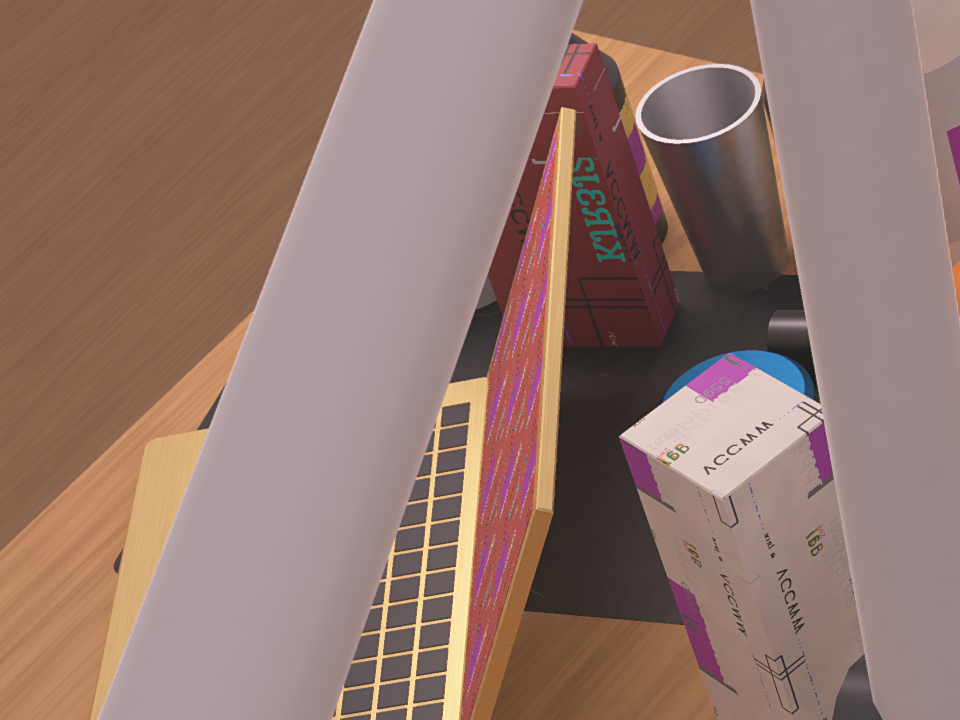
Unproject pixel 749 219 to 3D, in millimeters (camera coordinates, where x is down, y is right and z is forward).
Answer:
(-77, 147, 1805)

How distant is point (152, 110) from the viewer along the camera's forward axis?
11.500ft

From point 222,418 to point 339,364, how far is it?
36 mm

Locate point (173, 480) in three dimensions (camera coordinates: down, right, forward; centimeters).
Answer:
(6.7, -17.0, 183.8)

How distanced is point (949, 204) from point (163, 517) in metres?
0.460

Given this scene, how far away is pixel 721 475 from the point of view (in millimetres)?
1423

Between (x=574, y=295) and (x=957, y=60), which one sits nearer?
(x=957, y=60)

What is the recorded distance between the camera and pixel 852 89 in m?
1.217

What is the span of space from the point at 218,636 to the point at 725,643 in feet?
2.191

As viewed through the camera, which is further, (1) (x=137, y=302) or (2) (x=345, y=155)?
(1) (x=137, y=302)

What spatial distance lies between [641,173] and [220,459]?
0.990 m

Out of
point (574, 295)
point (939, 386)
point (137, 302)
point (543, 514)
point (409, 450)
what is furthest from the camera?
point (137, 302)

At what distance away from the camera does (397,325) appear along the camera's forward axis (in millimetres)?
914

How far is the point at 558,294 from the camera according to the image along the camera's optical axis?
5.227 feet

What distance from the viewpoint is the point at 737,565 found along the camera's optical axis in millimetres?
1441

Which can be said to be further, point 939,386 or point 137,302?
point 137,302

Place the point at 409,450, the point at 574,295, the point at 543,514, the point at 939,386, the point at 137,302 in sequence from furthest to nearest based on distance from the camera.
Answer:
the point at 137,302 → the point at 574,295 → the point at 543,514 → the point at 939,386 → the point at 409,450

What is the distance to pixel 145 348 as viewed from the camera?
3.183 metres

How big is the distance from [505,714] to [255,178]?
69.46 inches

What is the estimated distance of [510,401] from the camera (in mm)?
1673

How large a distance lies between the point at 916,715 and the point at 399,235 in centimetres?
50.9

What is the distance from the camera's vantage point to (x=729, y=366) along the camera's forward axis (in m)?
1.477

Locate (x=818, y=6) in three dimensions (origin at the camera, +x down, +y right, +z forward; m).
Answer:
(-0.129, 0.123, 1.202)
